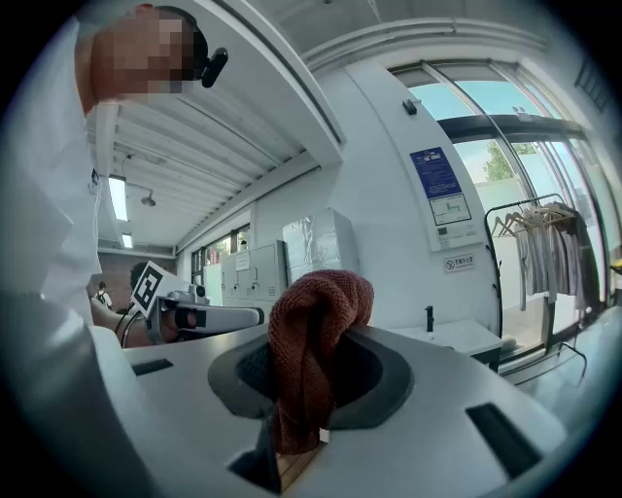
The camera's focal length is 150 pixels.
### Which of the cloth @ (x=316, y=331) and the point at (x=222, y=181) is at the front, depth-wise?
cloth @ (x=316, y=331)

### Distance, the cloth @ (x=316, y=331) to the point at (x=222, y=181)? [metres]
2.35

### How far is the point at (x=382, y=195) from me, looking through this camera? [metres]
1.15

### For this image, is the camera closer to the point at (x=440, y=310) or not, when compared with the point at (x=294, y=219)?
yes

### How far into the scene is the point at (x=268, y=131), counting from the camera? [metres]
1.20

### If I'm looking through this camera, how far away is the point at (x=191, y=216)? [metres]
2.48

### depth from camera for the point at (x=361, y=199)
[metres]
1.25

